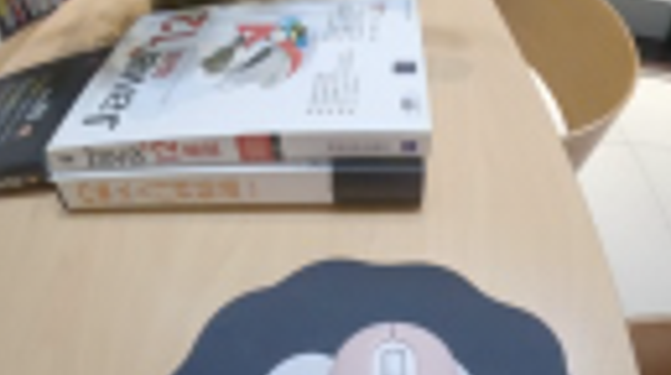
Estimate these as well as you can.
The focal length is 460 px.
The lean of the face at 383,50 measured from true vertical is 90 degrees.
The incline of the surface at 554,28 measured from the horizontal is 72 degrees.
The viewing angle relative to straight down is 43 degrees.
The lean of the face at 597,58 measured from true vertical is 15 degrees.
